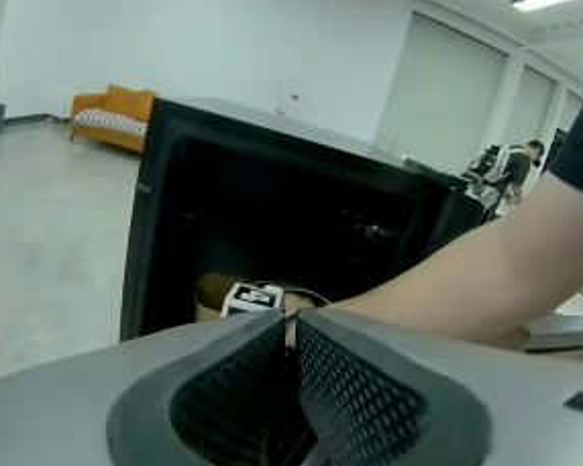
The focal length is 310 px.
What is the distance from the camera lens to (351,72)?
3.491 m

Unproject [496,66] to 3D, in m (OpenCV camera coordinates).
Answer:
(3.029, -2.272, 3.530)

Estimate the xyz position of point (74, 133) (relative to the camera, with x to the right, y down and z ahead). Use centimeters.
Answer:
(-247.0, -101.8, 290.9)

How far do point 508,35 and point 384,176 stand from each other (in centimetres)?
475.1

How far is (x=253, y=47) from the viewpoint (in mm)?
3280

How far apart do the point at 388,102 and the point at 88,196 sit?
11.845 feet

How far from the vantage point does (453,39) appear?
336.4cm

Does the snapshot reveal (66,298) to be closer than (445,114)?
Yes

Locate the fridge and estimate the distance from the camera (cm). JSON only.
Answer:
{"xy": [170, 208], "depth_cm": 39.3}

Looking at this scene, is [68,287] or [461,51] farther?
[461,51]

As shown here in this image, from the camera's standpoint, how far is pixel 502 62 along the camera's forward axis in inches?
137.93

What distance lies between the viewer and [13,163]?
7.001ft

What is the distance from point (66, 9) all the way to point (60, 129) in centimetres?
159.4

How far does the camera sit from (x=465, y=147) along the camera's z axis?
403.0 cm

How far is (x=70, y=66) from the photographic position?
3.111 m

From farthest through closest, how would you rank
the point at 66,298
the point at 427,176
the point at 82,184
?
the point at 82,184 → the point at 66,298 → the point at 427,176

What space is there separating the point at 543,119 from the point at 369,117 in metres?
2.946

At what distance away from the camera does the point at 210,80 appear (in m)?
3.416
